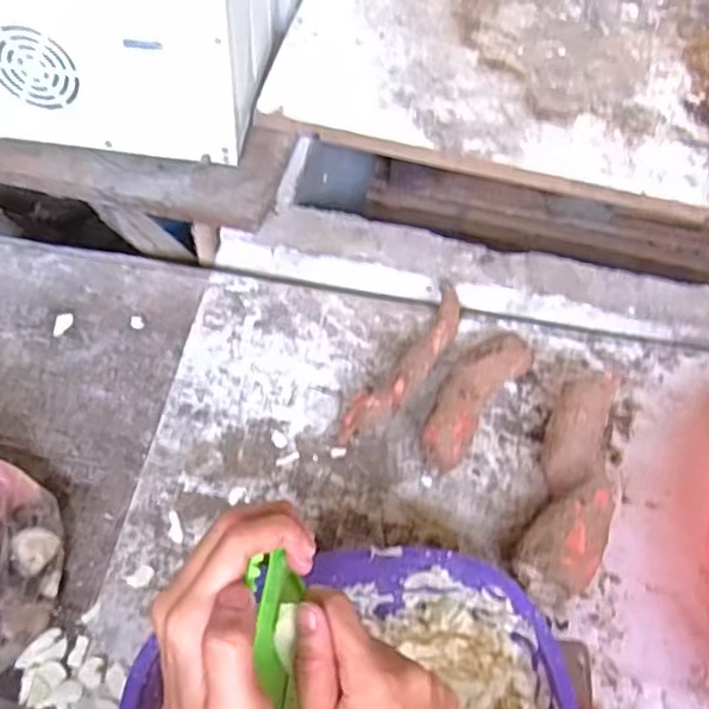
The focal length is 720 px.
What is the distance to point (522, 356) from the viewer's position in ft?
2.373

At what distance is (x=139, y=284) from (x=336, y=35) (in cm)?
47.7

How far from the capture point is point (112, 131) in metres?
0.839

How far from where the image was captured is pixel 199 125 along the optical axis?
81.7 centimetres

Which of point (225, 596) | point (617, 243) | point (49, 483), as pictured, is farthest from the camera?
point (617, 243)

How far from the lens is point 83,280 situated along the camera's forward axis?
2.586 feet

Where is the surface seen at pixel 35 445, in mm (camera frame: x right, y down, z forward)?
(-299, 85, 670)

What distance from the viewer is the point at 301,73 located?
3.084 ft

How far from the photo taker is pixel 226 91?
0.784m

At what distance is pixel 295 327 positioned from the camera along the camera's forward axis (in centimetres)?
77.2

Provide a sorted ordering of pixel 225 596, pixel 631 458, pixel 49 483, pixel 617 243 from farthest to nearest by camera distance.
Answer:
1. pixel 617 243
2. pixel 631 458
3. pixel 49 483
4. pixel 225 596

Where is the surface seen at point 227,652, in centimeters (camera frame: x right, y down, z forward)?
(-5.2, 12.3, 29.5)

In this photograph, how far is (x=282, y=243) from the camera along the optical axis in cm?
83.1

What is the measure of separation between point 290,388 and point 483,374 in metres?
0.193

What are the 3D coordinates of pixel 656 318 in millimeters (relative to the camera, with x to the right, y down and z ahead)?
(342, -41, 812)

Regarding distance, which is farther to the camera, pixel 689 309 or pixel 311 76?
pixel 311 76

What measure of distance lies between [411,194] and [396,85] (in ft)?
2.467

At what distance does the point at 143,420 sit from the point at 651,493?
0.495 metres

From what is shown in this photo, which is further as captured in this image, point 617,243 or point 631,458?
point 617,243

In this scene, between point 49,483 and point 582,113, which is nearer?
point 49,483

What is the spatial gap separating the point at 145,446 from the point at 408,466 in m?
0.250

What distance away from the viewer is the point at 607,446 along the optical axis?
0.720m

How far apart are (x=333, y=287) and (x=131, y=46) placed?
33.0cm
